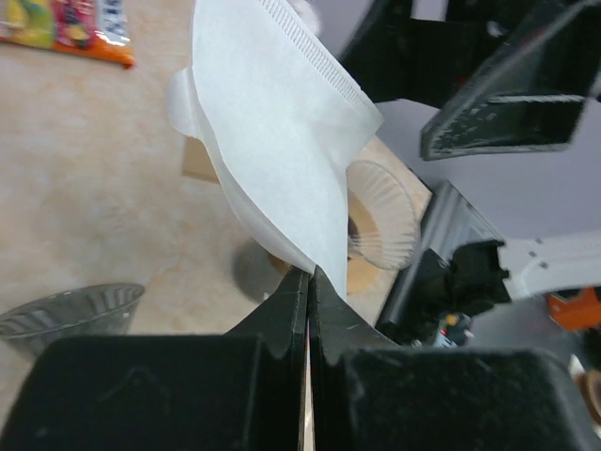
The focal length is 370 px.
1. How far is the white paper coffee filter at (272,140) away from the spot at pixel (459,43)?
The white paper coffee filter at (272,140) and the spot at pixel (459,43) sit about 152mm from each other.
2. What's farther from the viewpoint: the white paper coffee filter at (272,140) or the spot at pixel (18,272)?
Between the white paper coffee filter at (272,140) and the spot at pixel (18,272), the object deeper in the scene is the spot at pixel (18,272).
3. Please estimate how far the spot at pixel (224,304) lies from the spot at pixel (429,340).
distance from the spot at pixel (224,304) to the spot at pixel (429,340) is roughly 317mm
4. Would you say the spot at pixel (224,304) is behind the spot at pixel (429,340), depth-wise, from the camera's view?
no
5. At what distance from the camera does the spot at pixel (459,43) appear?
The z-distance from the camera to the spot at pixel (459,43) is 215mm.
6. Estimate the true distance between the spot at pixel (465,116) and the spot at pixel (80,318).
The spot at pixel (465,116) and the spot at pixel (80,318) are 347mm apart.
